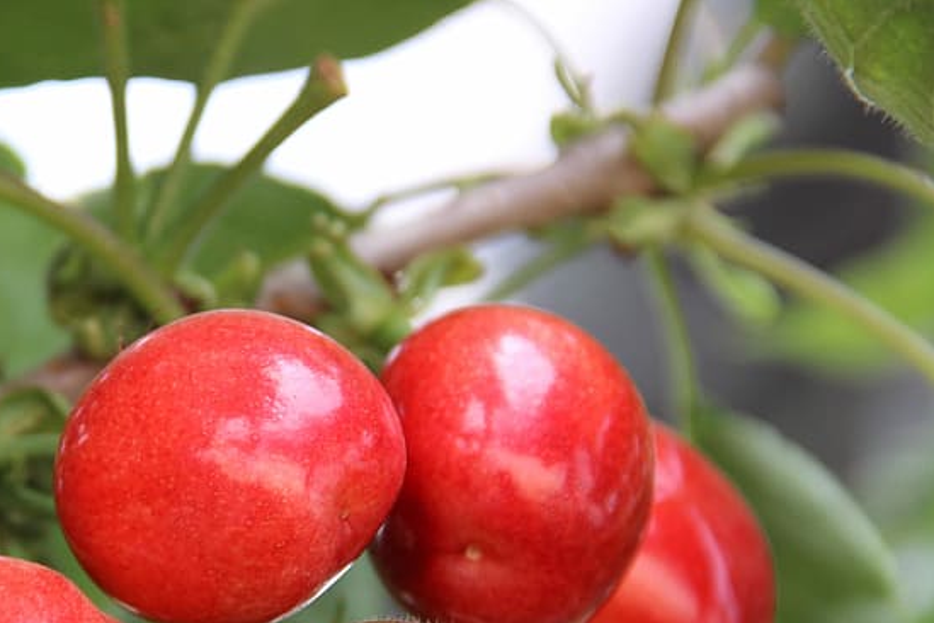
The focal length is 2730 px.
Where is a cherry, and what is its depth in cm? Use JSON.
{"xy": [512, 475], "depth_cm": 17.6}
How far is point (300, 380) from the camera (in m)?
0.167
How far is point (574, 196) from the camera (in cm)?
23.9
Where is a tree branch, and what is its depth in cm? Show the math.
Position in the image: (540, 191)
Endpoints: (259, 303), (780, 84)
Apparent size = √((780 - 259)² + (303 - 84)²) = 565 px
Real size ≈ 4.9 cm
Depth = focal length · real size / apparent size = 2730 · 4.9 / 565 = 23.7 cm
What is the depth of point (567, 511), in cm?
17.7
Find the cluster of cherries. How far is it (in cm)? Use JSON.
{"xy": [179, 533], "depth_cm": 16.6}
